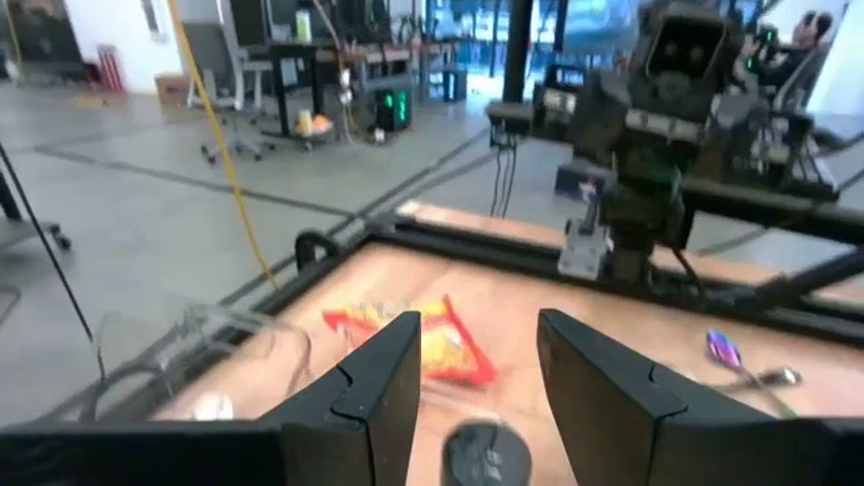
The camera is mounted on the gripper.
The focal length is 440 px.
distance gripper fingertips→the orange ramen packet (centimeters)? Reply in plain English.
30.2 centimetres.

